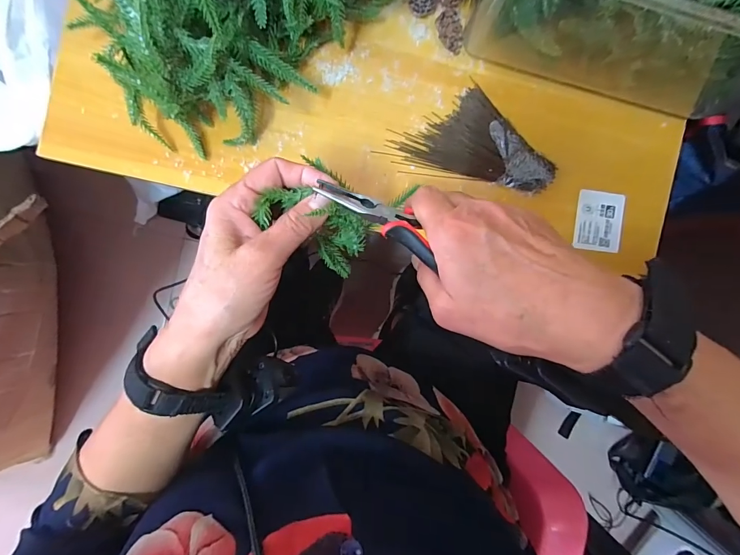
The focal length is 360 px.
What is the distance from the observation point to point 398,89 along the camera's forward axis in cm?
34.0

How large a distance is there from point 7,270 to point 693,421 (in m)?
0.667

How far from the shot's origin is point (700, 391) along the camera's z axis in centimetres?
16.4

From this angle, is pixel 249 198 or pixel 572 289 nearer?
pixel 572 289

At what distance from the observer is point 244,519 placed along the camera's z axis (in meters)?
0.216

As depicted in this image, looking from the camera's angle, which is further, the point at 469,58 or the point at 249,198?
the point at 469,58

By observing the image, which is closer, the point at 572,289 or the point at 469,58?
the point at 572,289

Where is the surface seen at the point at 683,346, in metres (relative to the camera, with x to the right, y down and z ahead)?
(0.130, 0.028, 0.158)

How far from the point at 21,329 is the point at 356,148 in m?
0.573

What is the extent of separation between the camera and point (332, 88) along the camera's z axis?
1.093 ft

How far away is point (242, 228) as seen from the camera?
0.691 feet

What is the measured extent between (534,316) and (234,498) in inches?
8.25

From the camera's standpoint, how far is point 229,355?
23.3 centimetres

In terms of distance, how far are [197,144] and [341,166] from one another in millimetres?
131

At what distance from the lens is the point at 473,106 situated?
34.4cm

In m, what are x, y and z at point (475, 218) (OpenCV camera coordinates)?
(0.058, -0.033, 0.203)

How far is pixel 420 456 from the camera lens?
0.957ft

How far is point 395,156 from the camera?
1.134 ft

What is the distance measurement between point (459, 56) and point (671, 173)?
247 mm

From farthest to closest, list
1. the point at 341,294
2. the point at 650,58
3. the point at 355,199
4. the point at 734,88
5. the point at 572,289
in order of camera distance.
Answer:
the point at 341,294, the point at 734,88, the point at 650,58, the point at 355,199, the point at 572,289

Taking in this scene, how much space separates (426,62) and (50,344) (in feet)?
2.523

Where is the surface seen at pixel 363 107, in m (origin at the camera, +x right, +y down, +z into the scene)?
(-0.006, -0.163, 0.339)

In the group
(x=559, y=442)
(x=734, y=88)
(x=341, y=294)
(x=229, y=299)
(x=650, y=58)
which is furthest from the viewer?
(x=559, y=442)
